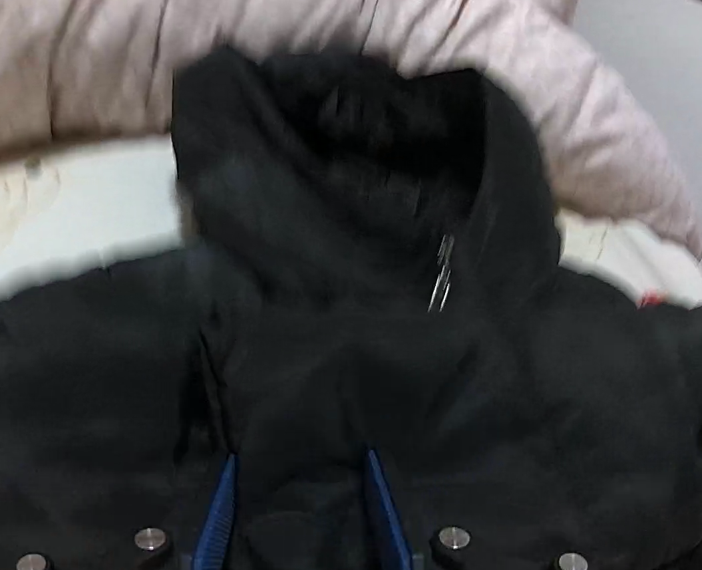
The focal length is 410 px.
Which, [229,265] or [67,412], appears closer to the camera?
[67,412]

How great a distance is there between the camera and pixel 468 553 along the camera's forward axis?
63 millimetres

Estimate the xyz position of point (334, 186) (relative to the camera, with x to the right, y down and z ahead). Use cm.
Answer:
(-0.9, -5.7, 23.4)

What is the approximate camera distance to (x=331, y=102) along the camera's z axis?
1.076ft

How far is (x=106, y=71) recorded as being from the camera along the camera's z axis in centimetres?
29.1

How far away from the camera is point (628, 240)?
16.79 inches

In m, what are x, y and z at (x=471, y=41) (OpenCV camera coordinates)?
(0.141, -0.279, 0.390)

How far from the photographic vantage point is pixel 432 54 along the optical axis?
14.94 inches

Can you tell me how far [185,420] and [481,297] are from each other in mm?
177

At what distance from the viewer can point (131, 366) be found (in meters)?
0.11

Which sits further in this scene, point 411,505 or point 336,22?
point 336,22

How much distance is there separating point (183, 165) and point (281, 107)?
0.09 meters

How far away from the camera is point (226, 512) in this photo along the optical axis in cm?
8.1

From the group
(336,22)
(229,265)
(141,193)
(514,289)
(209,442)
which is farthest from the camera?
(336,22)

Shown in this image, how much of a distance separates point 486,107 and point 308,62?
6.17 inches

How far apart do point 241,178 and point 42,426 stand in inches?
6.47

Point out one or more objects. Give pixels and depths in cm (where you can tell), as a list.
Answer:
- bunched pinkish duvet [40,31]
- black hooded padded jacket [93,404]: 9.9 cm

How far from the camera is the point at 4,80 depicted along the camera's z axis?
0.754 feet
